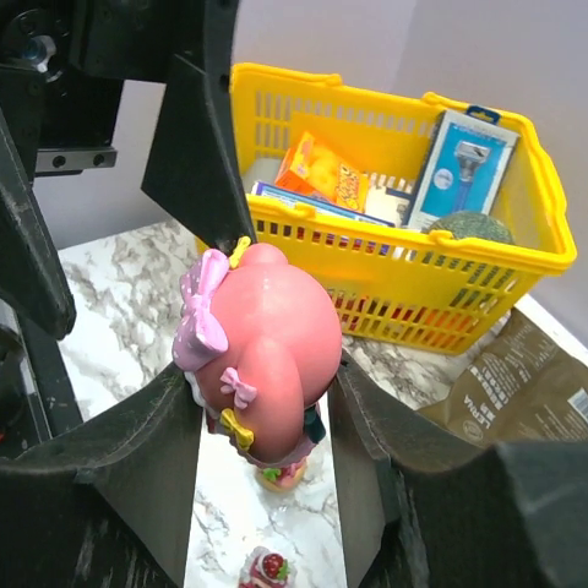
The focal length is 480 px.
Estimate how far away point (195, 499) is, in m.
0.538
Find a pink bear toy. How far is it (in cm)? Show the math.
Position in the image: (256, 349)
Edges: (205, 412), (325, 293)
Size in the image = √((325 − 205)² + (412 − 293)²) = 169 px
Real size ≈ 3.9 cm
Distance from the camera = focal length × real size / size in the image = 480 × 3.9 / 169 = 11.1 cm
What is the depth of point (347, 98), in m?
0.715
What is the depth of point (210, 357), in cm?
10.4
